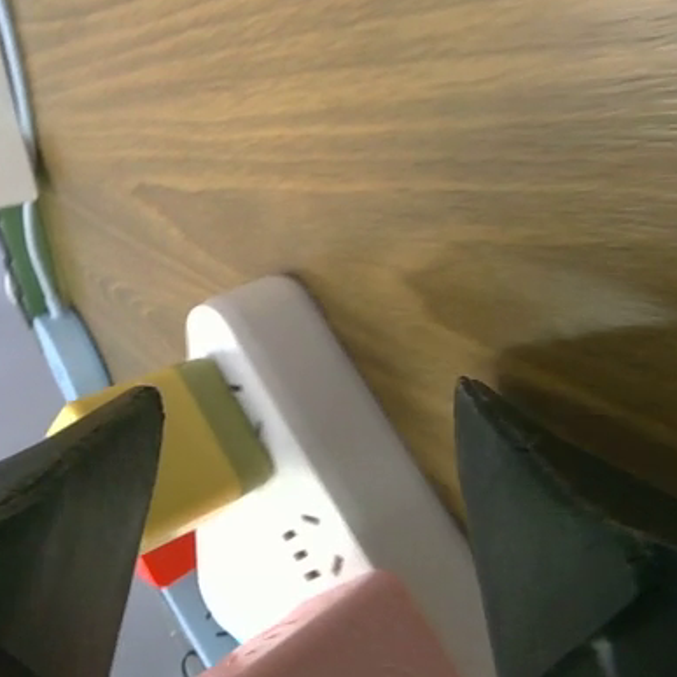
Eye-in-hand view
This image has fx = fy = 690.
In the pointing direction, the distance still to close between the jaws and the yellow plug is 0.8cm.
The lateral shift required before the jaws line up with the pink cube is 1.1cm right.
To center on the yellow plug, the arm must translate left.
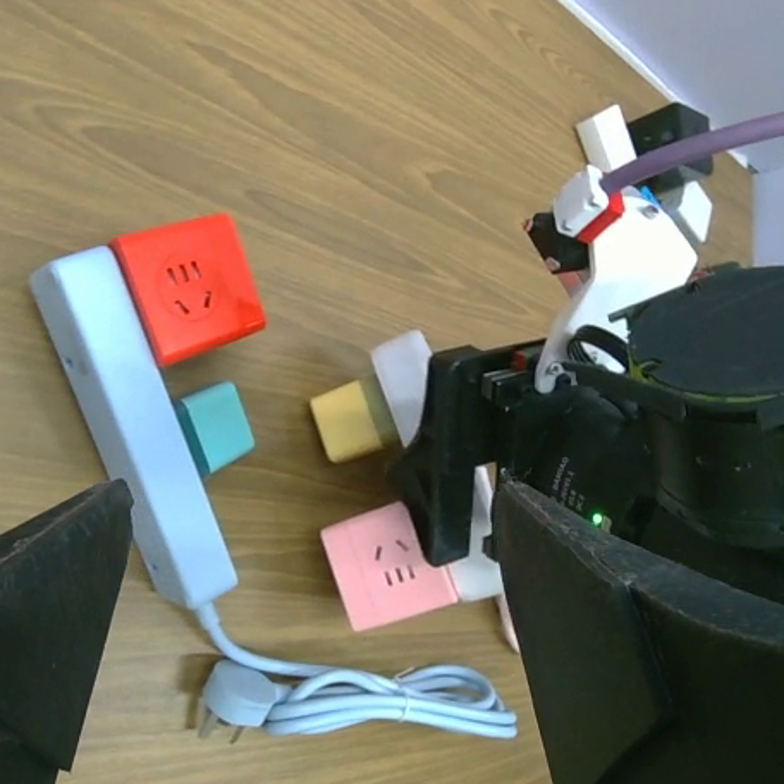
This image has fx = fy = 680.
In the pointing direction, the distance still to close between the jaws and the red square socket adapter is 16.2cm.
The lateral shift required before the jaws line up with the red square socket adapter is 6.2cm left.
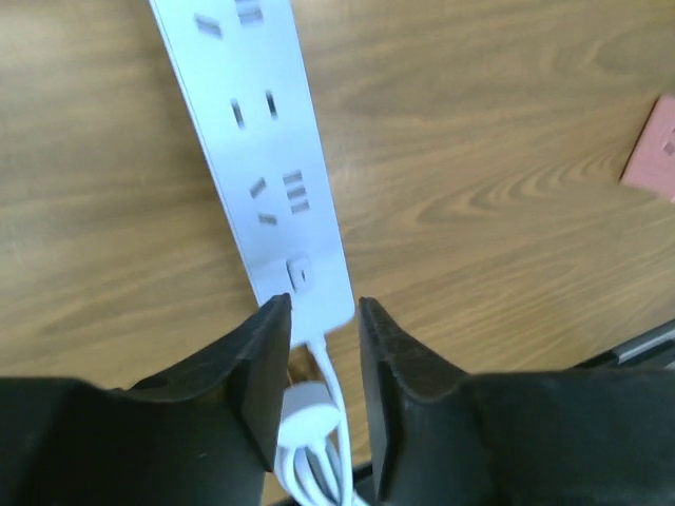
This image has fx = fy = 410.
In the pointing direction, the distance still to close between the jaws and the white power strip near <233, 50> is 5.8cm.
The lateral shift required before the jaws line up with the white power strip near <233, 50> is 2.9cm left.
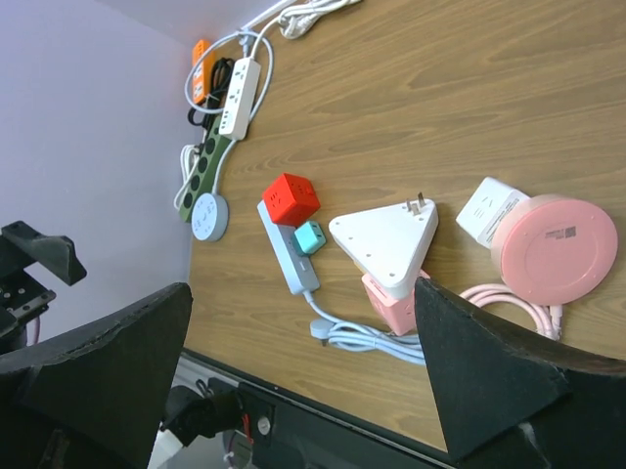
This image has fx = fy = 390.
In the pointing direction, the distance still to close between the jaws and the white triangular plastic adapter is 19.9cm.
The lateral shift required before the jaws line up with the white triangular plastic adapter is 8.7cm right.
